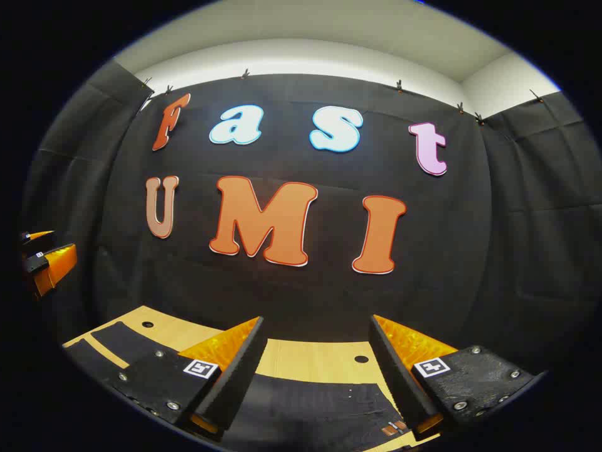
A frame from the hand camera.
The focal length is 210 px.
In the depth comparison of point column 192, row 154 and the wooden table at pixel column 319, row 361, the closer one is the wooden table at pixel column 319, row 361.
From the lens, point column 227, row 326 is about 27.8 in away.
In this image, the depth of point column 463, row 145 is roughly 25.7 in.
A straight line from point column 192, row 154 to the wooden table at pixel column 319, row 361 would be 40.8 in long.
